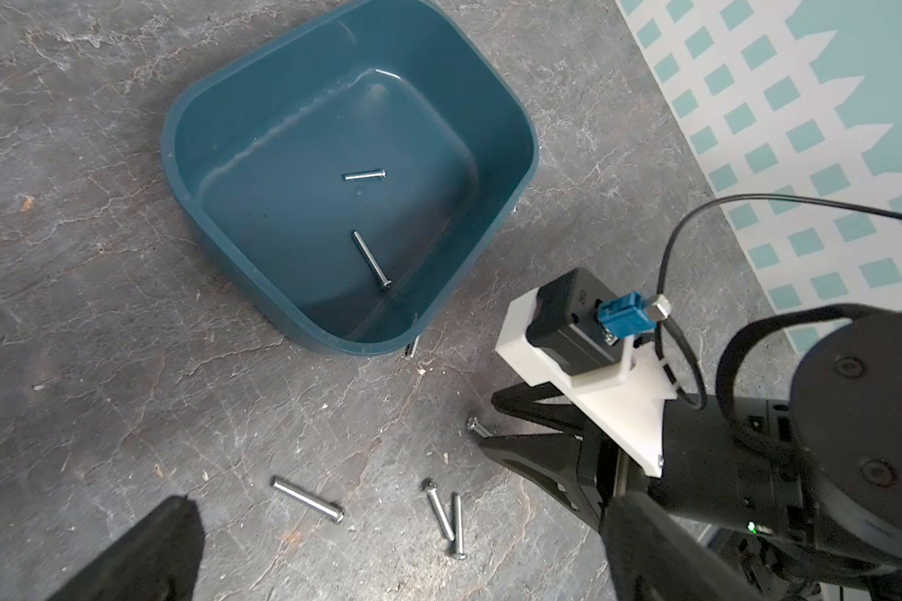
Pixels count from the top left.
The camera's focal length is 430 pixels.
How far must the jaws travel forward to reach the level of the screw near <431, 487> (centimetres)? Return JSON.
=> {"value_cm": 11.8}
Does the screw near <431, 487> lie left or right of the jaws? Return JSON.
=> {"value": "right"}
